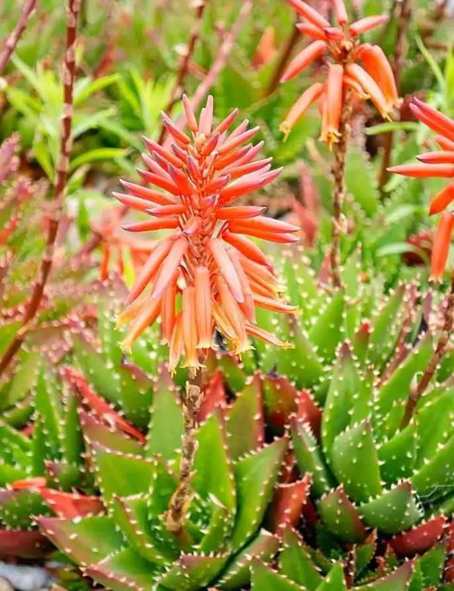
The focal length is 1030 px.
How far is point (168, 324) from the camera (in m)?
0.435
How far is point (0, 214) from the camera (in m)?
0.731
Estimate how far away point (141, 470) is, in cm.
57.3
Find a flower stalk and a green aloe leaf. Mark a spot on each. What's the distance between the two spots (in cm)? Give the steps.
Flower stalk: at (339, 191), depth ≈ 57.7 cm
Green aloe leaf: at (255, 489), depth ≈ 55.6 cm
Gap in the image plane ≈ 17.0 cm
Depth gap = 57.7 − 55.6 = 2.1 cm
Total distance = √(gap in the image plane² + depth gap²) = √(17.0² + 2.1²) = 17.1 cm
